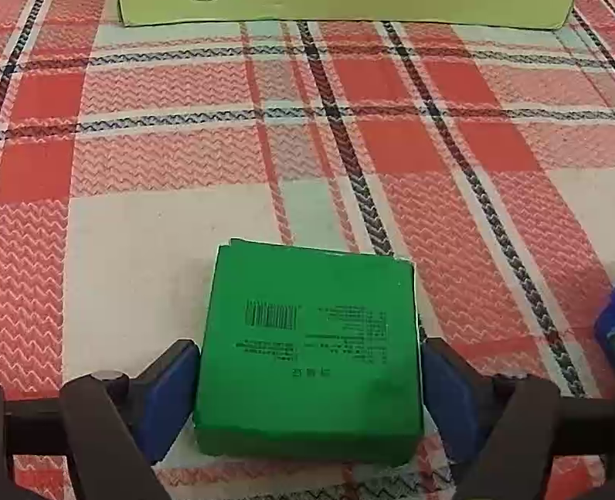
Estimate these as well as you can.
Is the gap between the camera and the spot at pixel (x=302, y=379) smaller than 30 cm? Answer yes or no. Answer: Yes.
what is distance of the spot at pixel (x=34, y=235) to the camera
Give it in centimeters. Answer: Roughly 19.2 cm from the viewpoint.
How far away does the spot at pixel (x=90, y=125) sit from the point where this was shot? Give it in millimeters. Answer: Somewhere near 228 mm.
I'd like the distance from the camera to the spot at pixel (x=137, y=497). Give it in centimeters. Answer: Looks like 6.6 cm.
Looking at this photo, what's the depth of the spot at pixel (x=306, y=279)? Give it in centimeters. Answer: Approximately 15.9 cm.
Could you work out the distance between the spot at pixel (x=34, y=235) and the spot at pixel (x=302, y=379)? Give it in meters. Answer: approx 0.116 m
